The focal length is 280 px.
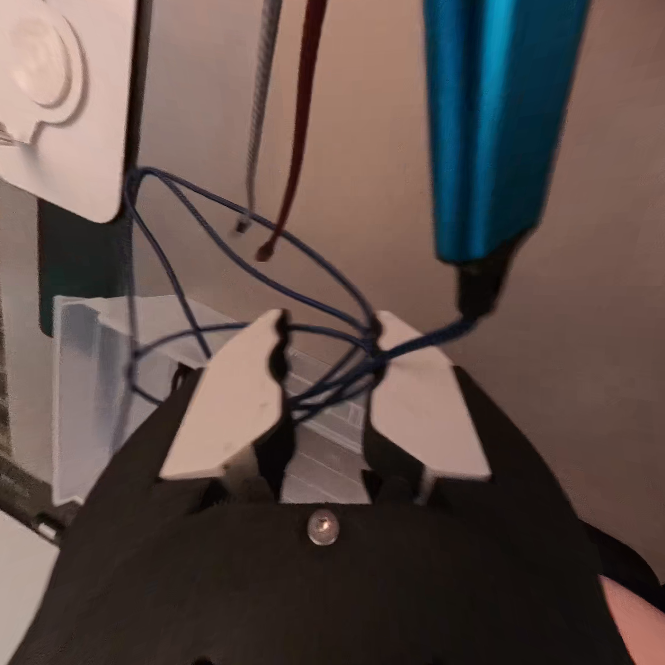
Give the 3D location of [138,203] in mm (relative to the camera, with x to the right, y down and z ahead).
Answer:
(-184, -122, 265)

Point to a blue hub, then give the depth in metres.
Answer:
(493, 126), 0.041 metres

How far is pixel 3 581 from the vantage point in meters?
1.78

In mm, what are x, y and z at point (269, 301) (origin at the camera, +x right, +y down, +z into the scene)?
(-58, -28, 259)

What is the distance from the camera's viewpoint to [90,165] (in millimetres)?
261

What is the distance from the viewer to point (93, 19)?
22.4 centimetres

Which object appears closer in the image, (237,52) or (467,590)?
(467,590)

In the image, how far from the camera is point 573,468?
23.3 cm

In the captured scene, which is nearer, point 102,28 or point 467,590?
point 467,590

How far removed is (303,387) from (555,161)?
251 millimetres

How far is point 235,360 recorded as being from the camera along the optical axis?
95mm

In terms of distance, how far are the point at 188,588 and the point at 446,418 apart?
6.3 centimetres

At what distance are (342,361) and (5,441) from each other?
2.81 meters

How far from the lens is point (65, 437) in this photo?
0.775ft

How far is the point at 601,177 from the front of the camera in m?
0.18

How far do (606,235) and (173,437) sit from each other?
26.4 cm

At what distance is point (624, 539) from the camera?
24.0 cm

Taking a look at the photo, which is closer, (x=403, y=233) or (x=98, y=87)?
(x=403, y=233)
